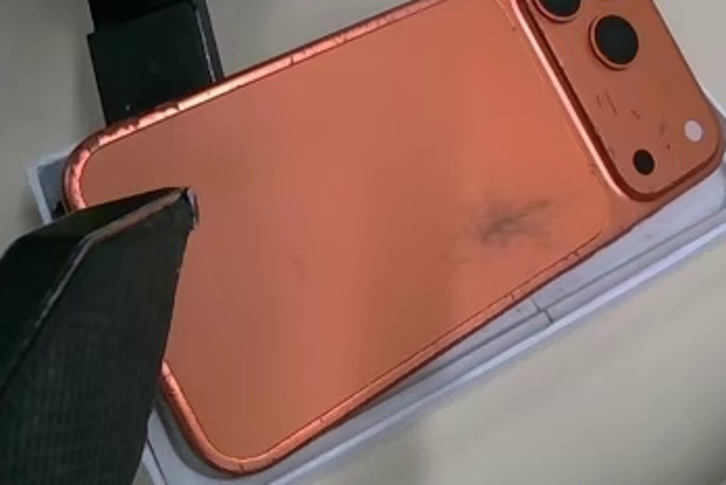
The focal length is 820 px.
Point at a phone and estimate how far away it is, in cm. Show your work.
Position in the image: (523, 80)
Edge pixels: (331, 37), (476, 328)
Size in pixels = sqrt((476 - 331)**2 + (328 - 37)**2) = 325 px
True size ~ 8.0 cm
Depth = focal length * true size / size in pixels = 820 * 8.0 / 325 = 20.2 cm
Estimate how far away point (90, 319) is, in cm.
7.2
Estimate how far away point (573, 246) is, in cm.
21.1
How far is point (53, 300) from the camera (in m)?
0.066
